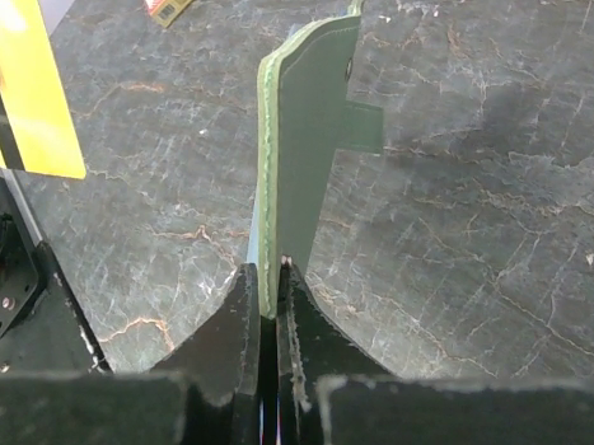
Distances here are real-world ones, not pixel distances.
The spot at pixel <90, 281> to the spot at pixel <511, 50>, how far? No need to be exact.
323 millimetres or so.
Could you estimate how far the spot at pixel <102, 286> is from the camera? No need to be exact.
Around 400 millimetres.
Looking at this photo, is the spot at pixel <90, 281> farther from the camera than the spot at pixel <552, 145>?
yes
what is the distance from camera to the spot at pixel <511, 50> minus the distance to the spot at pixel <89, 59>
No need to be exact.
Just about -278 millimetres.
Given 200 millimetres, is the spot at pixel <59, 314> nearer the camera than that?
no
